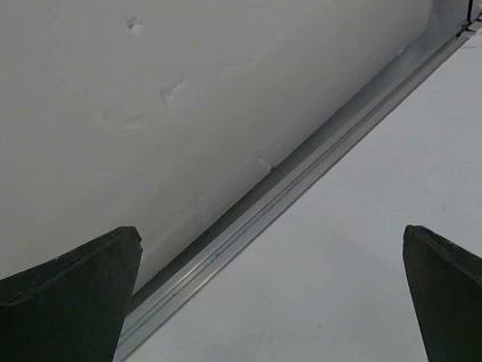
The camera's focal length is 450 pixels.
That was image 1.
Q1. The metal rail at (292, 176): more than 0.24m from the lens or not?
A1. Yes.

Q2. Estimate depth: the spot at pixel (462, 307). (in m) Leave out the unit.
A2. 0.095

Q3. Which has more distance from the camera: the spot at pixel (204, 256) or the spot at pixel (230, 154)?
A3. spot at pixel (230, 154)

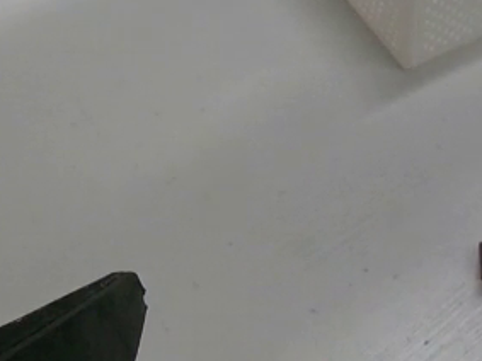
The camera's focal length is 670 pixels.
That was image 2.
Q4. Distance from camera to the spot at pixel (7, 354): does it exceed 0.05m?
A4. Yes.

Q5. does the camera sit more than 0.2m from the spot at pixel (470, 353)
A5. Yes.

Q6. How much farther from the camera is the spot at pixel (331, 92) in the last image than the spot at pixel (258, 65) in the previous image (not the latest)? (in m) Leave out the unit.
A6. 0.115

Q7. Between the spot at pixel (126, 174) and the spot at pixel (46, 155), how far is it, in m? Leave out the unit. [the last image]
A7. 0.066

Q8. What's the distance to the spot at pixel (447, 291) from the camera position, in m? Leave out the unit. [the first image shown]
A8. 0.105

